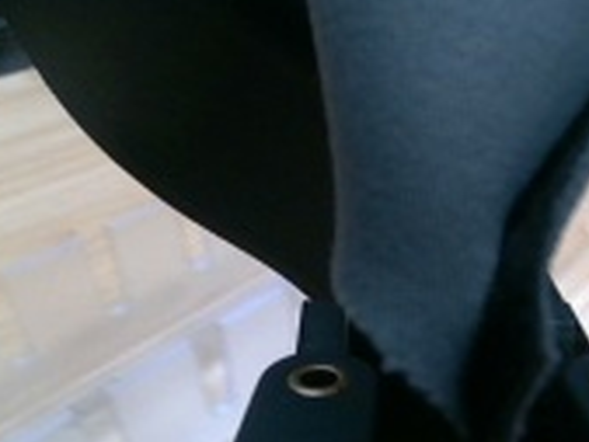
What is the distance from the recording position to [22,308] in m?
0.275

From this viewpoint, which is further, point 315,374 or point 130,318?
point 130,318

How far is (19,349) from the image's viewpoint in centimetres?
29.5

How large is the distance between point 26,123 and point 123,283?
0.205 meters

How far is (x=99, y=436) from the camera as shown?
0.215 m

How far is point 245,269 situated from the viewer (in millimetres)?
326

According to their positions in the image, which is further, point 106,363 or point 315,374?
point 106,363

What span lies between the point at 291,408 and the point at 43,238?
0.323 meters

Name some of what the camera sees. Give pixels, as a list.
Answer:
- clear strip (33,363)
- folded sheet (486,64)

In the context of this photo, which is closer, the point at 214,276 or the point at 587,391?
the point at 587,391

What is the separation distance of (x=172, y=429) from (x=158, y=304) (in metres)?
0.080

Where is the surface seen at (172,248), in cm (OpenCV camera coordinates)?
(-4.6, 1.1, 29.5)

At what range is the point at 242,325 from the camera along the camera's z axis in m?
0.233

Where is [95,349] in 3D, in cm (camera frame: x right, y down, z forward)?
(-7.7, 5.1, 30.1)

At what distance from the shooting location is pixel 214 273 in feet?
1.034

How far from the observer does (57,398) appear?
293mm

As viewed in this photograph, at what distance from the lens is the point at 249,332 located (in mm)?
236
